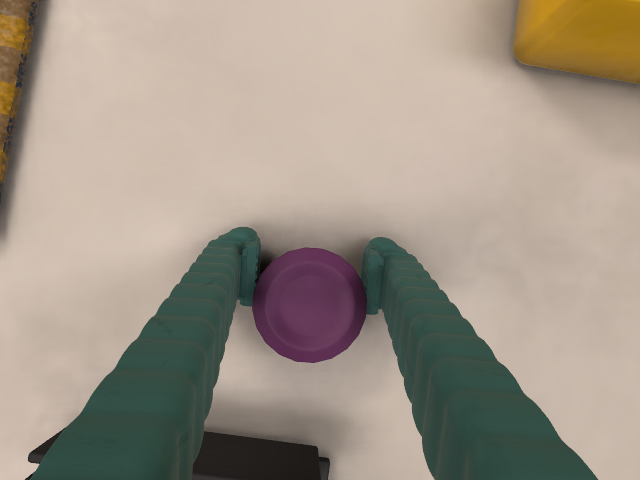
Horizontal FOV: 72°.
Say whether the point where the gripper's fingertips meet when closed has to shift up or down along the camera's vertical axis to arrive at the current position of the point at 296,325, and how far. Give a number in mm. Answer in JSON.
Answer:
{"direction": "down", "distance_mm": 31}

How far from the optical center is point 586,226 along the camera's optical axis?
328 mm

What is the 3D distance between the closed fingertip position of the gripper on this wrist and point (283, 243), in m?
0.03

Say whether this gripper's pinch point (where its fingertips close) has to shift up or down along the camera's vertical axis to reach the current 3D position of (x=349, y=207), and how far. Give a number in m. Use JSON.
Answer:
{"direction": "up", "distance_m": 0.043}

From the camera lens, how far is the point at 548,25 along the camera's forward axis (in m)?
0.28

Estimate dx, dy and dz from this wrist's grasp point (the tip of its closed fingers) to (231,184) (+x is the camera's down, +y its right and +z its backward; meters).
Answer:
(-0.059, -0.057, -0.015)

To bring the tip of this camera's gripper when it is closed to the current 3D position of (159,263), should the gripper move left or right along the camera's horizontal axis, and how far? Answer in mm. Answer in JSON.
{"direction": "left", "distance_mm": 107}

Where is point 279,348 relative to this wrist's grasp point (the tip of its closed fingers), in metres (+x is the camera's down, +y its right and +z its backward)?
(0.045, -0.018, 0.040)

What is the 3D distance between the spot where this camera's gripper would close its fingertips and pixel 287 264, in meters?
0.04

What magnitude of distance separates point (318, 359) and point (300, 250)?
2.60 inches

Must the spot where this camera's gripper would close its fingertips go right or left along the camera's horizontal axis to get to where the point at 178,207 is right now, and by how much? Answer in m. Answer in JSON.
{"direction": "left", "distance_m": 0.094}

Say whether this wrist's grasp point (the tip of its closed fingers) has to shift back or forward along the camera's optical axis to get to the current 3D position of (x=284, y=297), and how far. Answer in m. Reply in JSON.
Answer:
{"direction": "back", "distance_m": 0.039}

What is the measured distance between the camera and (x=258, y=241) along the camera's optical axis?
292 mm

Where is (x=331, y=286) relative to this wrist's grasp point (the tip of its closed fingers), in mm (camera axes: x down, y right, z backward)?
(8, 13, 38)

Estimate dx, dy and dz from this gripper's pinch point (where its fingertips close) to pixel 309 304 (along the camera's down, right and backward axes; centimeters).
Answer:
(1.9, 0.0, 3.9)

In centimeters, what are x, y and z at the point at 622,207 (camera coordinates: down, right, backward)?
(-2.4, 22.5, -33.0)

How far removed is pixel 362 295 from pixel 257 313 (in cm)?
6.4

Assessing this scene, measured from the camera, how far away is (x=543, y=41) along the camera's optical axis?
0.30 m

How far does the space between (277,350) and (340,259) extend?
0.07 metres

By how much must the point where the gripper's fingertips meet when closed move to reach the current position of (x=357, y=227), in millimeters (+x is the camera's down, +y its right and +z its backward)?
(-29, 33, -17)
